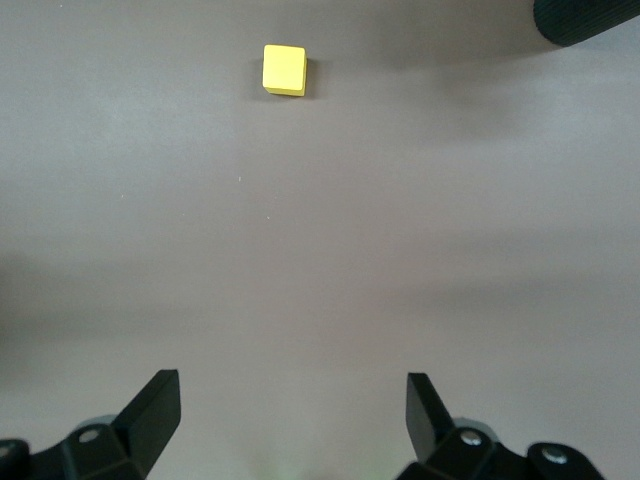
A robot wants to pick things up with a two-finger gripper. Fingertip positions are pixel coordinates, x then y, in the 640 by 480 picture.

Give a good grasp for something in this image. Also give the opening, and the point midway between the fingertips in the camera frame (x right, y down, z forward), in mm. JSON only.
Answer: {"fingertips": [[259, 71], [313, 75]], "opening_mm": 69, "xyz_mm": [-47, -216, 494]}

